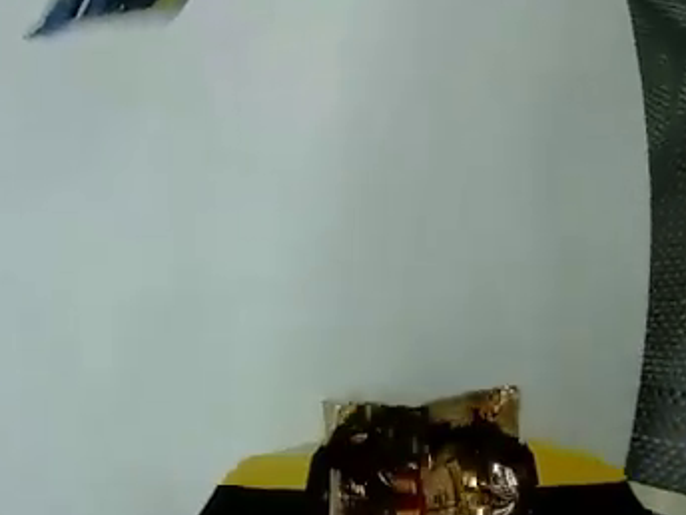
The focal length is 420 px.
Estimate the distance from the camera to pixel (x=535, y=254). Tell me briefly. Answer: Roughly 12.3cm.
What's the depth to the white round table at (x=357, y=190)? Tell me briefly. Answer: Close to 13.7cm.
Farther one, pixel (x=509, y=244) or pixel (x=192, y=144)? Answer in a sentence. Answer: The more distant is pixel (x=192, y=144).
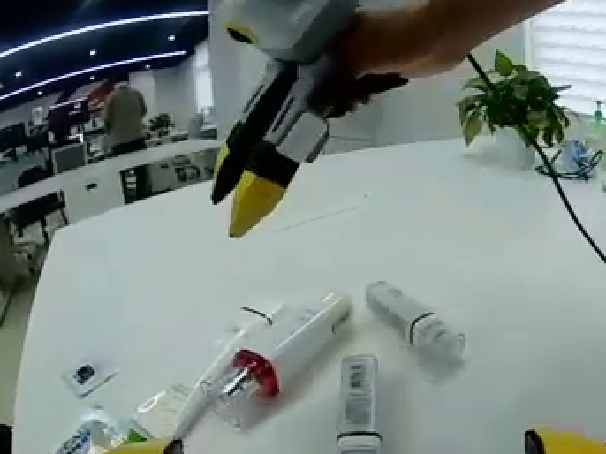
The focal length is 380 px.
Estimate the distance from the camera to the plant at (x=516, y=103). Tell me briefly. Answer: Roughly 94.3cm.
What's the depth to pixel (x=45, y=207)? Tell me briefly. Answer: Close to 274.4cm.
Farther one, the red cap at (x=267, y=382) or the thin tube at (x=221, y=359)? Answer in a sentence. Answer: The more distant is the thin tube.
